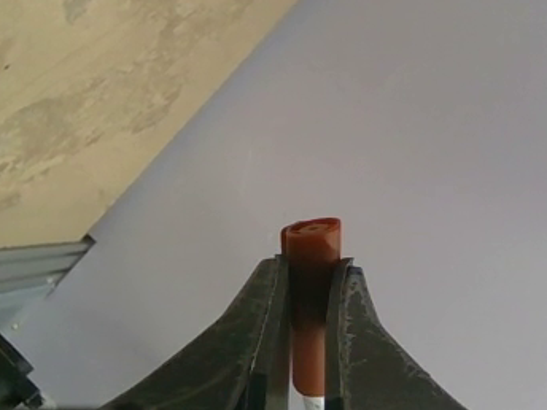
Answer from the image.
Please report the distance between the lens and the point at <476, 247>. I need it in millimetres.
797 mm.

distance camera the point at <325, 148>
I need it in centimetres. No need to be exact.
83 cm.

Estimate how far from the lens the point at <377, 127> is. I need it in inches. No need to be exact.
32 in.

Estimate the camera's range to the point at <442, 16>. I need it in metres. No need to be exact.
0.81 m.

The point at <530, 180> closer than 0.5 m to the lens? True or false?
False.

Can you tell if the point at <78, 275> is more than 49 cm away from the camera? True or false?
True.

